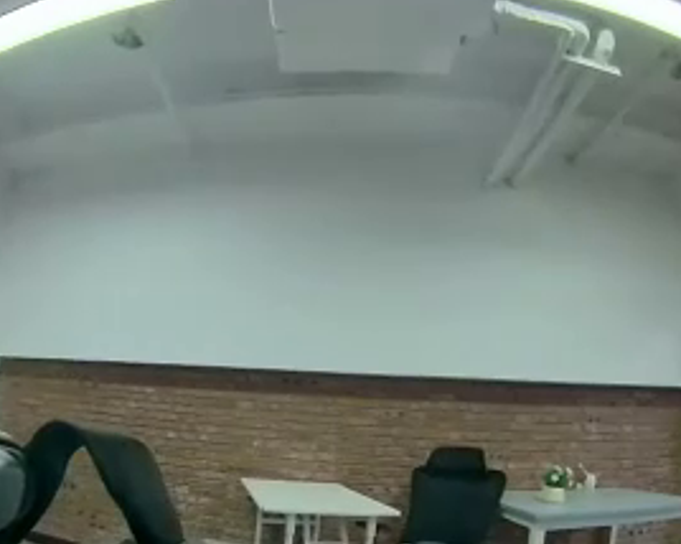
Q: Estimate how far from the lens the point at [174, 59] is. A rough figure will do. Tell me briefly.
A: Approximately 2.3 m.
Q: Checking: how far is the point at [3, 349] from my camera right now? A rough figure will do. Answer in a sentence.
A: It's about 2.1 m away.
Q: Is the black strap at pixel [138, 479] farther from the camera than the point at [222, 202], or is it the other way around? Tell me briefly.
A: Farther: the point at [222, 202]
